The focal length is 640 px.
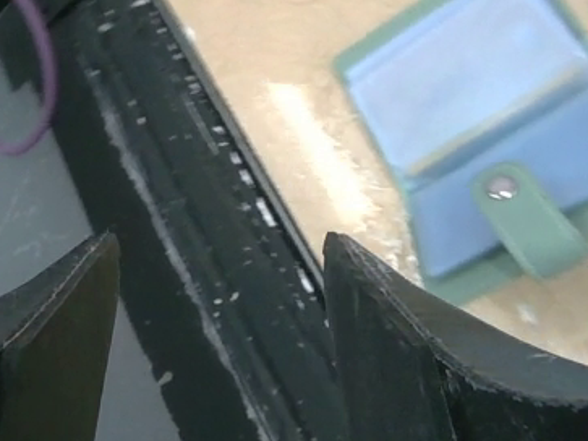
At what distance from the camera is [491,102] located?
0.286 meters

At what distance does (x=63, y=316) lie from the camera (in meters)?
0.098

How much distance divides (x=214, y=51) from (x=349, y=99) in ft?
0.305

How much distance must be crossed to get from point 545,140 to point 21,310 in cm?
22.9

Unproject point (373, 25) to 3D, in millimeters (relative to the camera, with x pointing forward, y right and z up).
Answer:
(328, 41, 101)

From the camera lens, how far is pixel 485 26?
11.40 inches

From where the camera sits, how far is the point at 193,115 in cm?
37.2

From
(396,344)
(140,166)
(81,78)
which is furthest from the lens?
(81,78)

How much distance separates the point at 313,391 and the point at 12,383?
26.4 centimetres

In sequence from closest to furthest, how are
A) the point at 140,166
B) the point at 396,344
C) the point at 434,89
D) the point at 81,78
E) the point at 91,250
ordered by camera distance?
the point at 396,344, the point at 91,250, the point at 434,89, the point at 140,166, the point at 81,78

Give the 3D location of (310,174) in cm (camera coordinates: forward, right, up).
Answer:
(33.9, 0.8, 2.5)

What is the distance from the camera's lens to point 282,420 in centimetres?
33.4

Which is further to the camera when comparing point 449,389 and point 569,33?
point 569,33

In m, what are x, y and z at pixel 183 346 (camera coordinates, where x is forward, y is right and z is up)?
(0.359, -0.062, -0.070)

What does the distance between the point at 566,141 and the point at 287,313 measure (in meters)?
0.156

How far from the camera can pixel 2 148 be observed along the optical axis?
436 mm

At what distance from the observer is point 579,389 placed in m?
0.070

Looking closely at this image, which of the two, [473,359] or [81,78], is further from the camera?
[81,78]

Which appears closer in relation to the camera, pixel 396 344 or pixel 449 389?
pixel 449 389

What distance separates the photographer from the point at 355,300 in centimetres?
12.2

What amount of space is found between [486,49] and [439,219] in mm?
81

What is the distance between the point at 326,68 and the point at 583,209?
15.5cm

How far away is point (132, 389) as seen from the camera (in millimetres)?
373
